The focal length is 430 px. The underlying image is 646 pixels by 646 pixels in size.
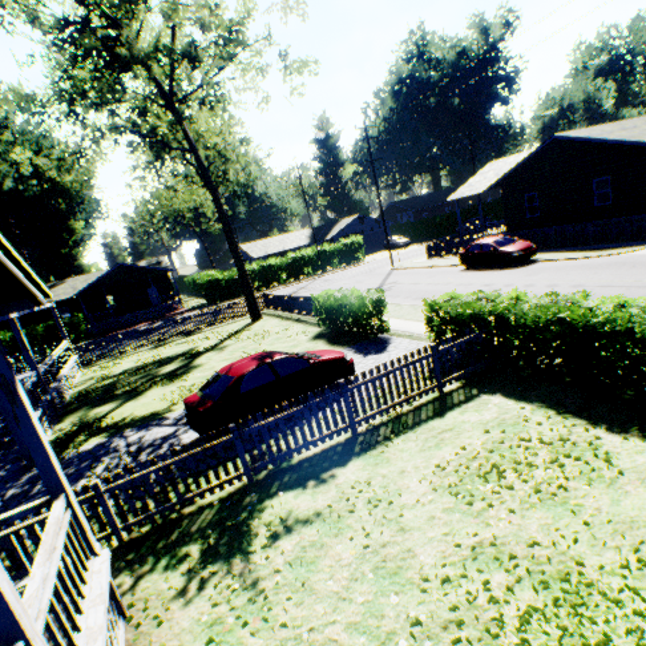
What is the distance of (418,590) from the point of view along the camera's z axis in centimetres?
496

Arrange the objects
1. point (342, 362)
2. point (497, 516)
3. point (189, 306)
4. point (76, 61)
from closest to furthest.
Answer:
point (497, 516), point (342, 362), point (76, 61), point (189, 306)

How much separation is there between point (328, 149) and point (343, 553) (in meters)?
81.2

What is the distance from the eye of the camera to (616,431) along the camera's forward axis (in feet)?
23.3

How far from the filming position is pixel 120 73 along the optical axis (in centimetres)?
2230

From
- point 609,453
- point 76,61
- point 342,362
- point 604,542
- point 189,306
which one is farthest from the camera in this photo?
point 189,306

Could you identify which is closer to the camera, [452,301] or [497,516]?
[497,516]

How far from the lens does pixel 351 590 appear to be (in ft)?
17.1

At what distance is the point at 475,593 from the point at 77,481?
997 cm

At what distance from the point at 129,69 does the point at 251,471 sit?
885 inches

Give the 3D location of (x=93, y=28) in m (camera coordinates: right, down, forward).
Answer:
(-10.37, -13.22, 20.72)

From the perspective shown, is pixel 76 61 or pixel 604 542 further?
pixel 76 61

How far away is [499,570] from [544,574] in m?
0.50

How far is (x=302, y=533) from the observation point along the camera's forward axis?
6544mm

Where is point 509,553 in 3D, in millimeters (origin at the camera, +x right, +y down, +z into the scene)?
(2347, 2910, 5068)

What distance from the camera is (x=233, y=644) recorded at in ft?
16.0

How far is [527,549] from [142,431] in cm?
1140

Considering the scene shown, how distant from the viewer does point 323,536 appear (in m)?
6.36

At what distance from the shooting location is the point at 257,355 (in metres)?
11.9

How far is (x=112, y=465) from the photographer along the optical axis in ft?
36.3

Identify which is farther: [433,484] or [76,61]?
[76,61]

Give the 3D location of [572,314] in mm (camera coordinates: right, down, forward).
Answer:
(5030, -143, 8493)

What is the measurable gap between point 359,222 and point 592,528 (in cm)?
6131
